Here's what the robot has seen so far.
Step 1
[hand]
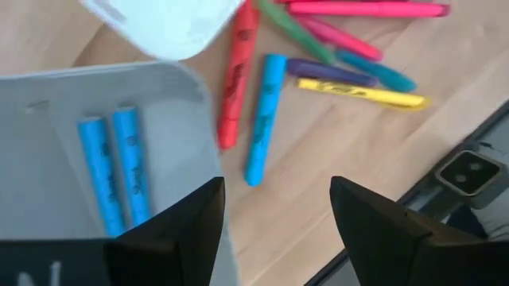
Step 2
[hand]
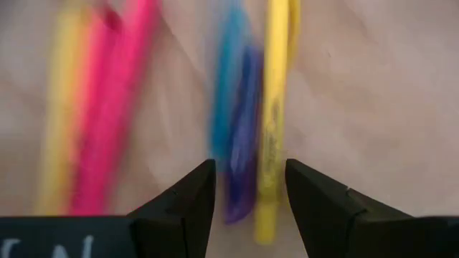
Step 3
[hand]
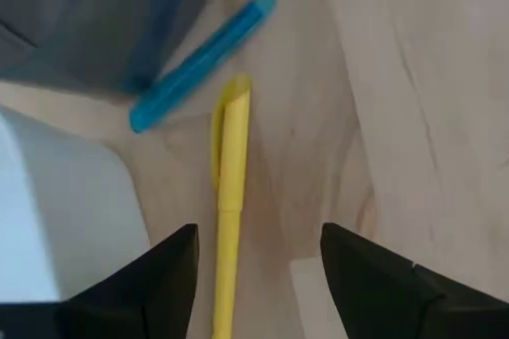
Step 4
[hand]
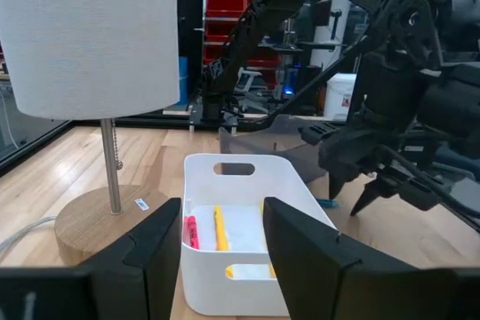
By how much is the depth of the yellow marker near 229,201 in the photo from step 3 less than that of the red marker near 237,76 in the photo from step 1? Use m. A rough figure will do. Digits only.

0.05

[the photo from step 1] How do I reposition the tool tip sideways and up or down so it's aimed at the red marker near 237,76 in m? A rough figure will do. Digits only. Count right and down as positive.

-0.03, -0.04

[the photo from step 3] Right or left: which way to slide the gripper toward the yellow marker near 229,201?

left

